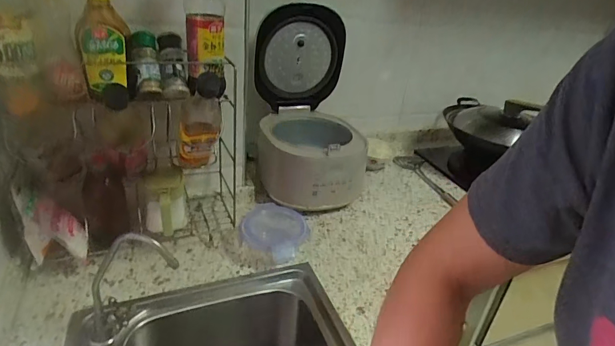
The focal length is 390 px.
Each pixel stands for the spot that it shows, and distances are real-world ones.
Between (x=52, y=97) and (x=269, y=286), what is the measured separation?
0.459 meters

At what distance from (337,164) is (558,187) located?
0.611 m

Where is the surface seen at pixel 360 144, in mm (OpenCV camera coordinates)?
(135, -74, 986)

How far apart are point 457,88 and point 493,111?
0.681 feet

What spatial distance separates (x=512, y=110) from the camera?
106.0 centimetres

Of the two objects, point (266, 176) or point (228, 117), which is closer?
point (228, 117)

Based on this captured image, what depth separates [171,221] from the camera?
2.319ft

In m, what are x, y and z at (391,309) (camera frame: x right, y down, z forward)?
(0.076, 0.124, 0.352)

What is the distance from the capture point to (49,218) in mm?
611

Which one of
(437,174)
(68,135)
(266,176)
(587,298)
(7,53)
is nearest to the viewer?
(587,298)

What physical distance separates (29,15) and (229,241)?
49.7cm

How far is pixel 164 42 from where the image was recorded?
25.93 inches

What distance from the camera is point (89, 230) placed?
67.0 cm

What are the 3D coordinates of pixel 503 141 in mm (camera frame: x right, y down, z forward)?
(530, -84, 1040)

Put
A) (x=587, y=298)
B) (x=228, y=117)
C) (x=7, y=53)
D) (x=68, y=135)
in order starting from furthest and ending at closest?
(x=228, y=117) > (x=68, y=135) > (x=7, y=53) > (x=587, y=298)

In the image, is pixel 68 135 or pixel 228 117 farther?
pixel 228 117

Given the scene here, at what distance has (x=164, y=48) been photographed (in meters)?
0.665

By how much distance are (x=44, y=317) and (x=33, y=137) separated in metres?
0.278

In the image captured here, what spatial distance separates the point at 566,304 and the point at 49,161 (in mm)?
692

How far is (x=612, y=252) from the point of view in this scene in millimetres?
239

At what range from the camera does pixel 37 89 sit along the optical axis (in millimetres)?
561

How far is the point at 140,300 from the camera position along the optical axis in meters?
0.628

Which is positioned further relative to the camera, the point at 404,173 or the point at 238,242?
the point at 404,173
